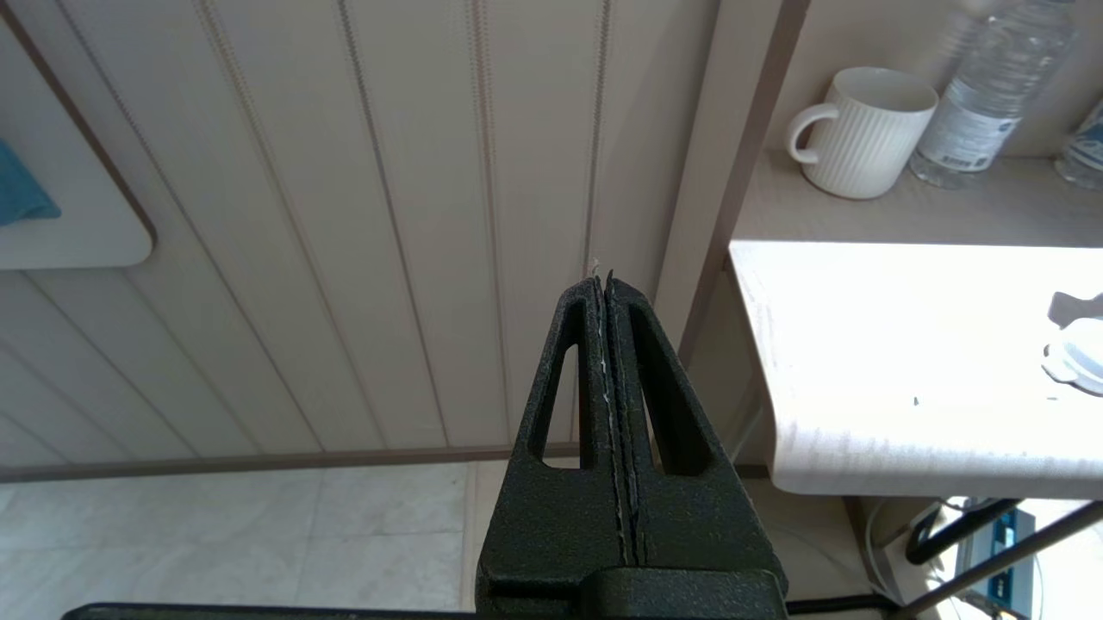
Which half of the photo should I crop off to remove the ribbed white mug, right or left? right
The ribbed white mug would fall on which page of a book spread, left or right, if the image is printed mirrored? left
